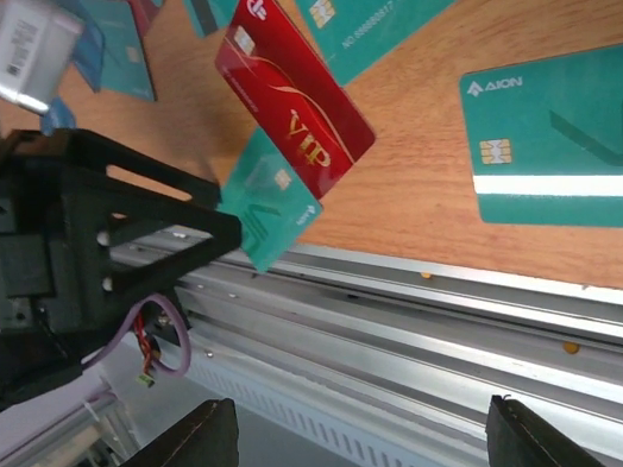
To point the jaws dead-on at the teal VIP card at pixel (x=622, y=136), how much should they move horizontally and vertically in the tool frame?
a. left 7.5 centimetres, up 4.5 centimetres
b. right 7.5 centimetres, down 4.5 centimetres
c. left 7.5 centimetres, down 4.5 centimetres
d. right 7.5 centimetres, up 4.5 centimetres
d
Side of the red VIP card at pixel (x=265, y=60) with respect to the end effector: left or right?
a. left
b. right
a
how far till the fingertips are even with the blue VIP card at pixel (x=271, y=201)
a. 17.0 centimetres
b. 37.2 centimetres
a
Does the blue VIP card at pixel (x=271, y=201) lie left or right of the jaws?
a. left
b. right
a
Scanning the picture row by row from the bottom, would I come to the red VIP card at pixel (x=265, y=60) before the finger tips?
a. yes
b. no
b
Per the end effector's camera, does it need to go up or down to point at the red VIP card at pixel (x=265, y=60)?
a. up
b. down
a
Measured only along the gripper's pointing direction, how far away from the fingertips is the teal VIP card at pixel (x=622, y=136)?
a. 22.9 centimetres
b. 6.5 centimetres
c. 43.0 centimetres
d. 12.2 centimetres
b
